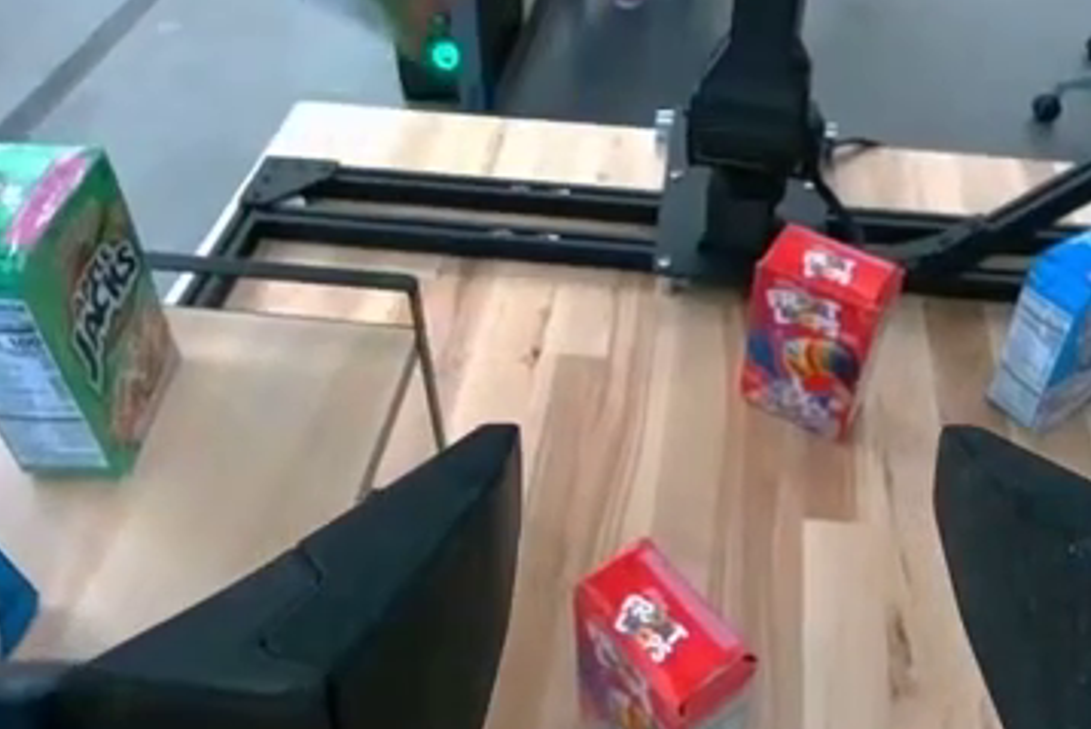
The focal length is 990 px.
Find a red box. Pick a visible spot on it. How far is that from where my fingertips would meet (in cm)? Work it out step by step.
Where the fingertips would meet: pixel (743, 474), depth ≈ 11.0 cm
Red box: pixel (824, 288), depth ≈ 55.4 cm
Ahead = object depth − fingertip depth = 55.4 − 11.0 = 44.4 cm
Right of the fingertips ≈ 8.6 cm
Down from the fingertips ≈ -2.6 cm
Total distance = √(ahead² + right² + down²) = √(44.4² + 8.6² + (-2.6)²) = 45.3 cm
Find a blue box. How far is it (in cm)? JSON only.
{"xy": [1089, 279], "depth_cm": 55.9}
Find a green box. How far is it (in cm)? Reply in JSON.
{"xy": [25, 260], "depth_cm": 33.6}
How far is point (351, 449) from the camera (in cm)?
42.9
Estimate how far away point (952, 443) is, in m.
0.104
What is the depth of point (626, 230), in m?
0.757
